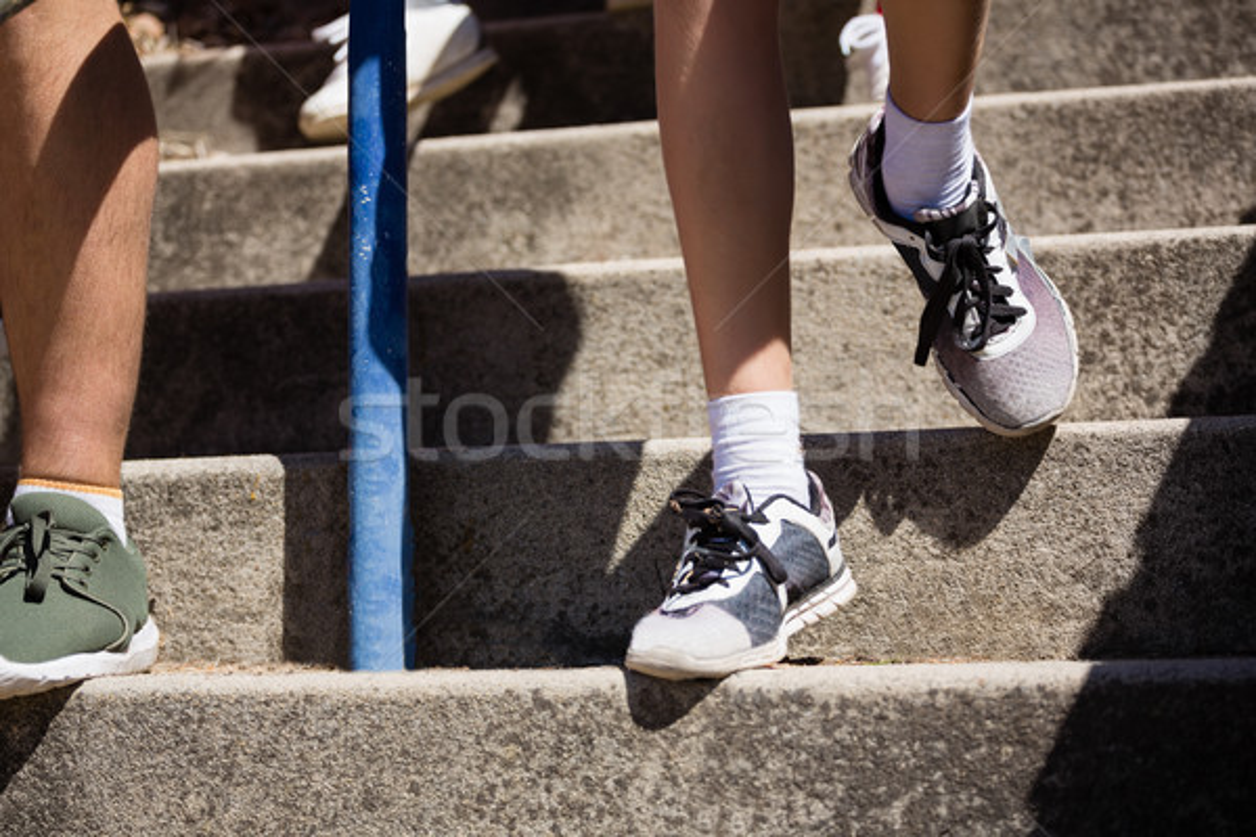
<question>What depth would a depth sensor at the camera report for the white ankle sock @ (926, 162)? (in meters) Roughly is fine.</question>
<answer>1.3</answer>
<question>Between the white sneaker @ (742, 584) and the white sneaker with black laces @ (976, 298), how far is it? (in meters) Roughly is fine.</question>
<answer>0.3</answer>
<question>Could you estimate how far the white sneaker @ (742, 584) is from the camera? (in meters) Roughly is fine.</question>
<answer>1.2</answer>
<question>In this picture, how far from the camera is point (1104, 515)? (in meters) Roughly is fine.</question>
<answer>1.3</answer>
<question>how far is the white ankle sock @ (926, 162) from the shoe sole @ (758, 653) in real life
(in meters) Roughly is fine.</question>
<answer>0.4</answer>
<question>In this picture, how far from the camera is the white sneaker with black laces @ (976, 298)? (in meters) Roughly is fine.</question>
<answer>1.3</answer>
<question>Which one is closer to the lens, point (884, 132) or point (283, 325), in this image?</question>
<answer>point (884, 132)</answer>
<question>Depth reading at the shoe sole @ (758, 653)? (in meters) Roughly is fine.</question>
<answer>1.2</answer>
